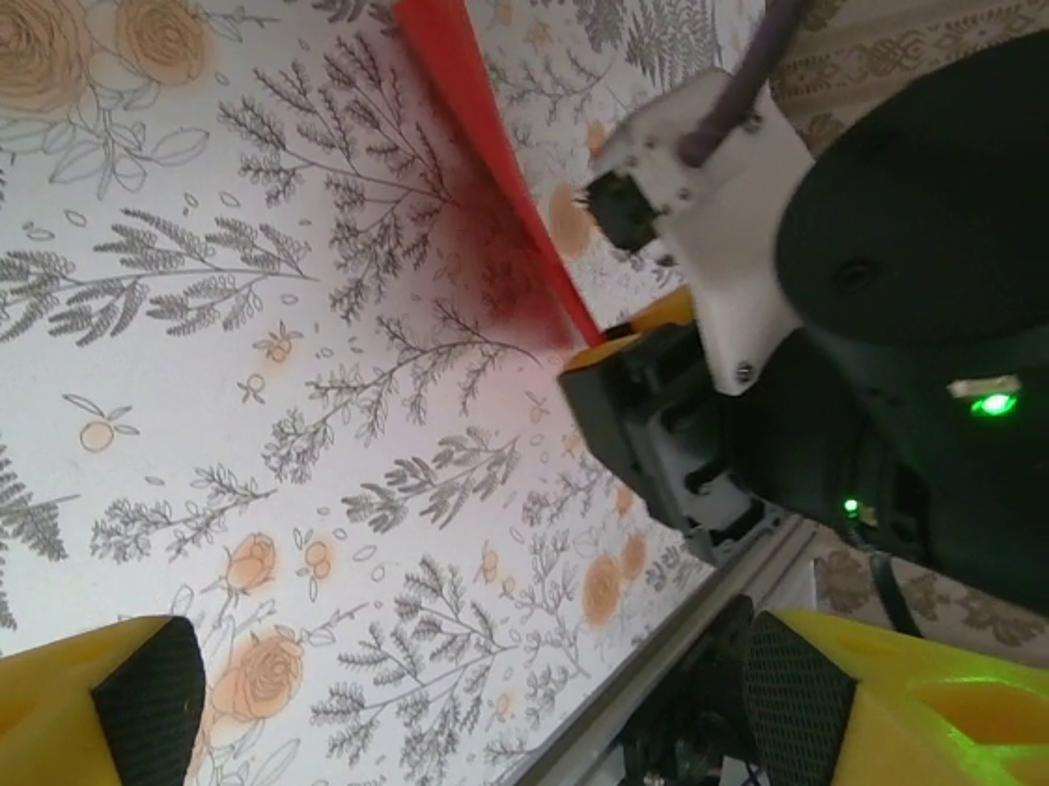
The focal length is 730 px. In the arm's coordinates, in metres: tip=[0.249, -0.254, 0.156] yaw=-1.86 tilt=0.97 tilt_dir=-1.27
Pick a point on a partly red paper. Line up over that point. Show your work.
Partly red paper: pixel (433, 14)
Going straight down, the gripper lands at: (39, 529)
Error right in the picture: about 0.135 m
Error up in the picture: about 0.181 m
Picture right, in the arm's axes = (cos(yaw), sin(yaw)) = (cos(-1.86), sin(-1.86)) = (-0.285, -0.958)
Picture up, in the arm's axes = (-sin(yaw), cos(yaw)) = (0.958, -0.285)
Move = error right * picture right + error up * picture up = 0.135 * (-0.285, -0.958) + 0.181 * (0.958, -0.285) = (0.135, -0.181) m
Target = tip + move = (0.249, -0.254) + (0.135, -0.181) = (0.384, -0.435) m
Distance to move = sqrt(0.135^2 + (-0.181)^2) = 0.226 m
Lined up before moving (within 0.02 m)? 0.226 >= 0.02, so no
